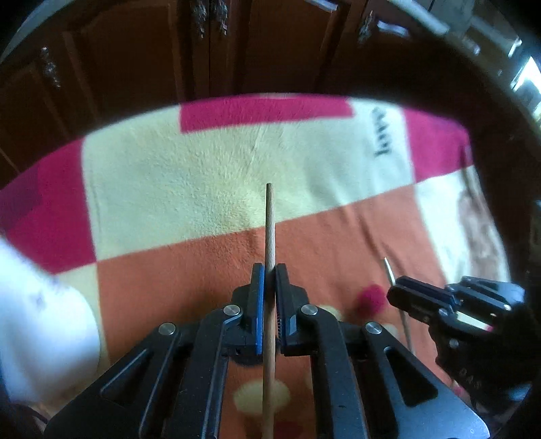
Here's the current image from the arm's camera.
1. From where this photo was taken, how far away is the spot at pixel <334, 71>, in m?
0.501m
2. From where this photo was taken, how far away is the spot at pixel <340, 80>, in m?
0.539m
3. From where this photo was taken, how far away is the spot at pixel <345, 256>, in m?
0.166m
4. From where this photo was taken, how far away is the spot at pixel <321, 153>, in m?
0.176m
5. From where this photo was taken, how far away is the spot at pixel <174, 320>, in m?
0.128m
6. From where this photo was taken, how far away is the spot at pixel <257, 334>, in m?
0.073m
